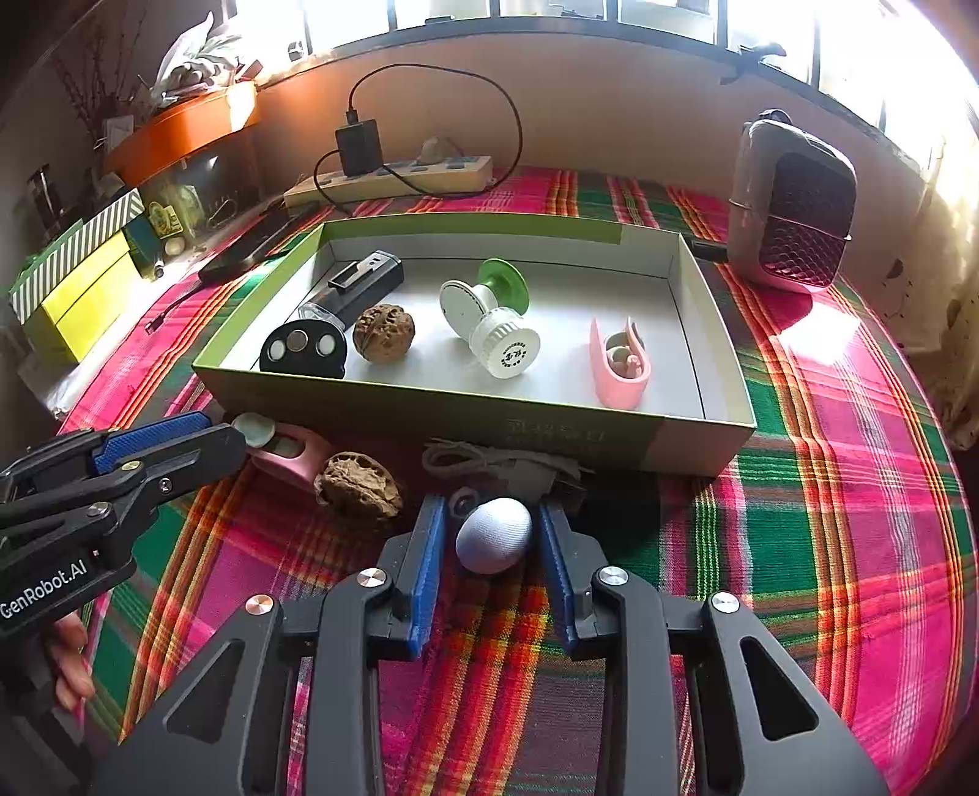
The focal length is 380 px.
**If I tell a helper to swap the pink clip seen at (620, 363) with the power strip, in which direction would they carry the pink clip across the image, left or right?**
Left.

**To slide the walnut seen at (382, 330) away from the pink clip, which way do I push it, right or left, from the camera's view?**
Left.

